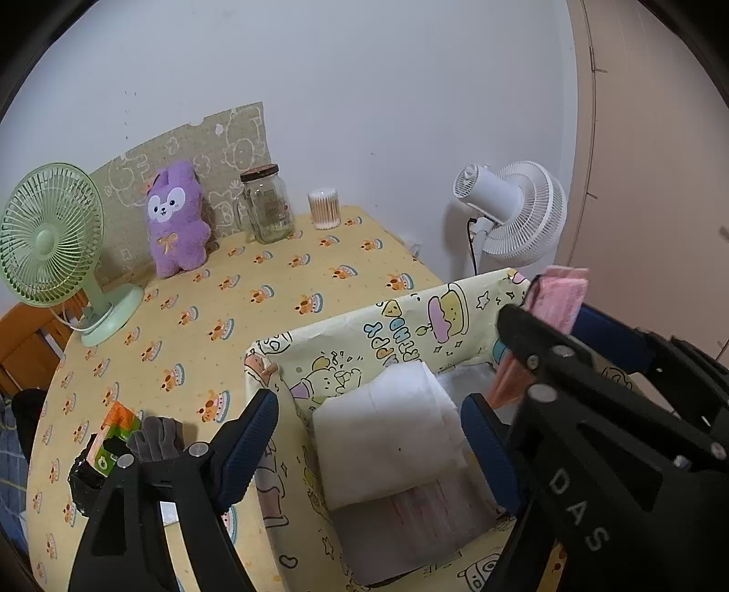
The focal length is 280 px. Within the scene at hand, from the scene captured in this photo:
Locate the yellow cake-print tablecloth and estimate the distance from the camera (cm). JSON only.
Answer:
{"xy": [292, 292], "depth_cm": 36.3}

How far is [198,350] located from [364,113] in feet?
1.87

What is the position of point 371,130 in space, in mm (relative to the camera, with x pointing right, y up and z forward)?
(7, 426, 532)

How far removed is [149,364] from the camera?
27.9 cm

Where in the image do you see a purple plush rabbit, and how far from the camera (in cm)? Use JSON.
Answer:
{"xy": [178, 219], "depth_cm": 40.6}

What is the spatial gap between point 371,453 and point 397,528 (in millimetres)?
53

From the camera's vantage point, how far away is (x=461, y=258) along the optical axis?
0.87 metres

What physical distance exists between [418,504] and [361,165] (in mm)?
642

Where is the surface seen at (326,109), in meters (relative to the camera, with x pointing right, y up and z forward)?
(-0.088, 0.443, 0.471)

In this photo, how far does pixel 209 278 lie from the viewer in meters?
0.42

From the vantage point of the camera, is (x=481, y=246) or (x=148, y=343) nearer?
(x=148, y=343)

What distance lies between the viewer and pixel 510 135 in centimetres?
63.7

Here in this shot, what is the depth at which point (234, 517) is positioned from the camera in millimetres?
155

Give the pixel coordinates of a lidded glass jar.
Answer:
(267, 205)

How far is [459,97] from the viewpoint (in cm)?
52.8

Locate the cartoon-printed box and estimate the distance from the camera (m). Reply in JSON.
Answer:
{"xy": [410, 319], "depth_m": 0.177}

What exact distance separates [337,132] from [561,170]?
858 mm

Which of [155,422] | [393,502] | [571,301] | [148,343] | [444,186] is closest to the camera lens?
[571,301]

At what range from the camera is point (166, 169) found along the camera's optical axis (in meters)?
0.40

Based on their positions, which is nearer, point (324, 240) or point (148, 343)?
point (148, 343)

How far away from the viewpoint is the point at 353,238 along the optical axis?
468 mm

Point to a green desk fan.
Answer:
[50,237]

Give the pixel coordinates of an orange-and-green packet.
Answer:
(116, 433)
